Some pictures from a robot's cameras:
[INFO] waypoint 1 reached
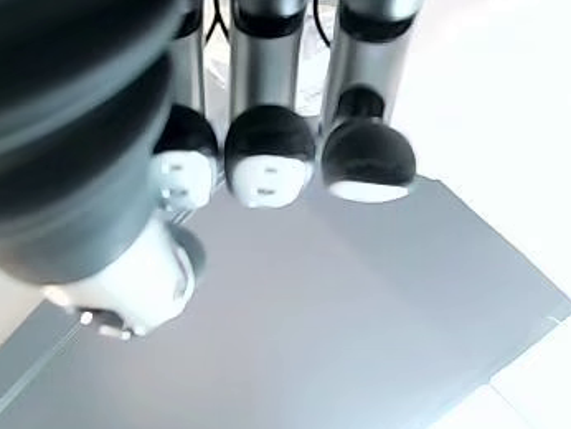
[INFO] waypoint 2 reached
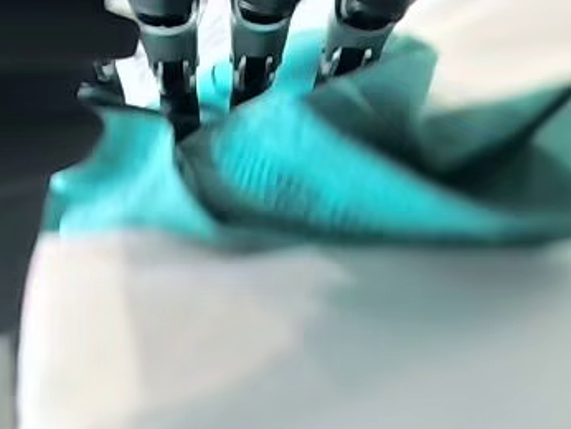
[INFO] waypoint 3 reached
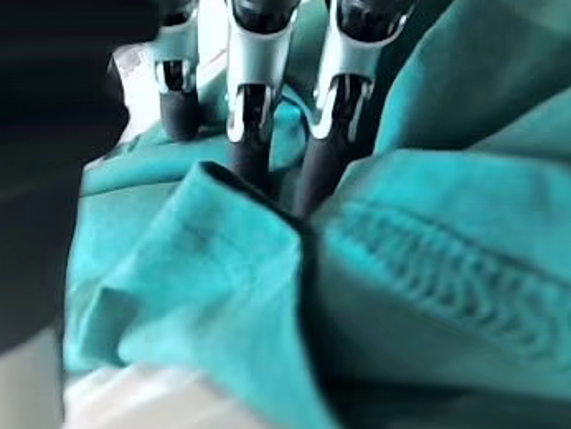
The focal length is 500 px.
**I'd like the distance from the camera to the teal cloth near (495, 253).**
The camera is separated from the teal cloth near (495, 253) by 0.10 meters.

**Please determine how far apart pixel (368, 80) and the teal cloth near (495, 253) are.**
Going straight from pixel (368, 80) to the teal cloth near (495, 253) covers 0.05 meters.

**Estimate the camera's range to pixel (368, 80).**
Along the camera's viewing axis, pixel (368, 80) is 0.13 meters out.

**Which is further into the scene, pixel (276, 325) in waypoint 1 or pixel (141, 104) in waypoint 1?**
From the camera's viewpoint, the farther of pixel (276, 325) in waypoint 1 and pixel (141, 104) in waypoint 1 is pixel (276, 325) in waypoint 1.

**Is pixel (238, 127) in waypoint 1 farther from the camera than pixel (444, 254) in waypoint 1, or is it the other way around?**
From the camera's viewpoint, the farther of pixel (238, 127) in waypoint 1 and pixel (444, 254) in waypoint 1 is pixel (444, 254) in waypoint 1.

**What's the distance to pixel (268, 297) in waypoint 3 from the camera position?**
The depth of pixel (268, 297) in waypoint 3 is 0.11 meters.

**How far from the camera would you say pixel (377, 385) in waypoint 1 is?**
Pixel (377, 385) in waypoint 1 appears at a camera distance of 1.46 meters.

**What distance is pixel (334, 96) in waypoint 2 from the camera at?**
Pixel (334, 96) in waypoint 2 sits 0.12 meters from the camera.

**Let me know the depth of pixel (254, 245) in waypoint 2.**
Along the camera's viewing axis, pixel (254, 245) in waypoint 2 is 0.13 meters out.

